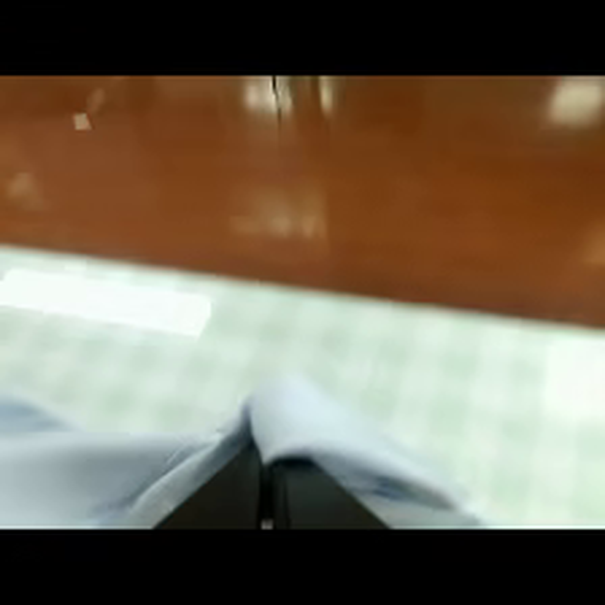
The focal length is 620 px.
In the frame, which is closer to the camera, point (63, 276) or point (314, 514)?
point (314, 514)

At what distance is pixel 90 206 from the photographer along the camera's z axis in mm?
913

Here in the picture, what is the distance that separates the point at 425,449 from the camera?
0.67 metres

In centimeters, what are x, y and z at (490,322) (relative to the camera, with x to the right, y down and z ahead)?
(27.7, -1.7, 75.4)

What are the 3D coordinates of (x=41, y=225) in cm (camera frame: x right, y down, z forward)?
(-32.2, -16.2, 90.5)

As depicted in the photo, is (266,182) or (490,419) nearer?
(490,419)

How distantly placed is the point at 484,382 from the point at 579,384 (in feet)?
0.32

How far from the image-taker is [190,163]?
91.9 cm

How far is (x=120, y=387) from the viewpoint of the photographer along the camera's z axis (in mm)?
735

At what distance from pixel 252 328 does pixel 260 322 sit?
13 millimetres

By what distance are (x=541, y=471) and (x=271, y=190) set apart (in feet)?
1.70

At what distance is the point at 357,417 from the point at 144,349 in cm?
27.2

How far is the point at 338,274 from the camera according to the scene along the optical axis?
82.9cm

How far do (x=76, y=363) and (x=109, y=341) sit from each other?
0.05 metres

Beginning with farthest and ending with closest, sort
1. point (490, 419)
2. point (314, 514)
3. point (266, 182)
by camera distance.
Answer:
point (266, 182)
point (490, 419)
point (314, 514)

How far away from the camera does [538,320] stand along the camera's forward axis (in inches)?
29.38

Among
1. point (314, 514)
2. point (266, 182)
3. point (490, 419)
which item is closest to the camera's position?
point (314, 514)

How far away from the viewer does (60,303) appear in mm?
819

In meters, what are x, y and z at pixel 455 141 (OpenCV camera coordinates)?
(0.263, -0.266, 0.846)

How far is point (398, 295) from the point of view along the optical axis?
0.80 m

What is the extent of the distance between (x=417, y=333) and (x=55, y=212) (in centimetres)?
55.0

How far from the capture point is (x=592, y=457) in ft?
2.09
